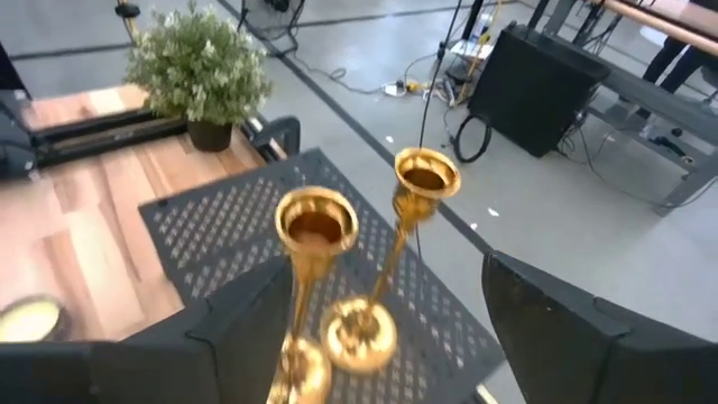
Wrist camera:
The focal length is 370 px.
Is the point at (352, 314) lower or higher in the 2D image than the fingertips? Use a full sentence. The point at (352, 314) is lower in the 2D image.
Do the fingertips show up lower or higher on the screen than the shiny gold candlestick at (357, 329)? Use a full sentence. In the shot, the fingertips appear higher than the shiny gold candlestick at (357, 329).
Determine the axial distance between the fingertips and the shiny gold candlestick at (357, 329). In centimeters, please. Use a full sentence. The along-axis distance from the fingertips to the shiny gold candlestick at (357, 329) works out to 14.9 cm.
